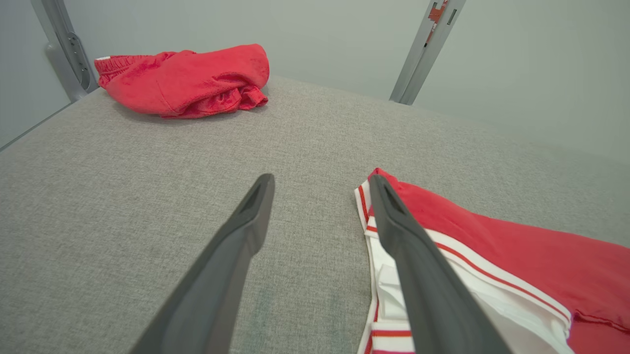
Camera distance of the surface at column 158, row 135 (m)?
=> 0.25
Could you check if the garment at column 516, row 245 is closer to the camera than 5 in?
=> no
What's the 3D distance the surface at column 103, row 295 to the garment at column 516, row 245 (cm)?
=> 33
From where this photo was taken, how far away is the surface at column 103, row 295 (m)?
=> 0.15
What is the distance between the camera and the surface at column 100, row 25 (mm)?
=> 661
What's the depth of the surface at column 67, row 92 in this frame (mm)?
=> 647
